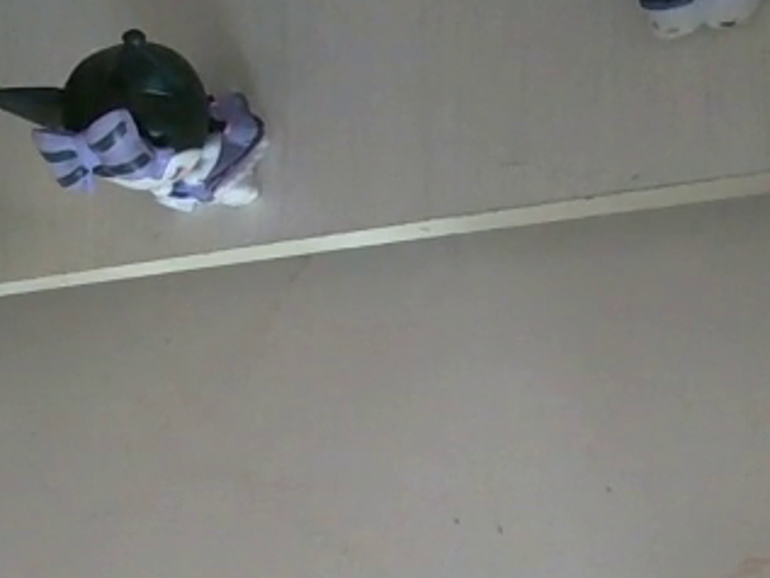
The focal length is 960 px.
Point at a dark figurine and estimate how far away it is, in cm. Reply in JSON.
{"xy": [132, 122], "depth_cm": 20.8}
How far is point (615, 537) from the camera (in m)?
0.26
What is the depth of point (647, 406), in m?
0.26
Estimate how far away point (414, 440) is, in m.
0.29
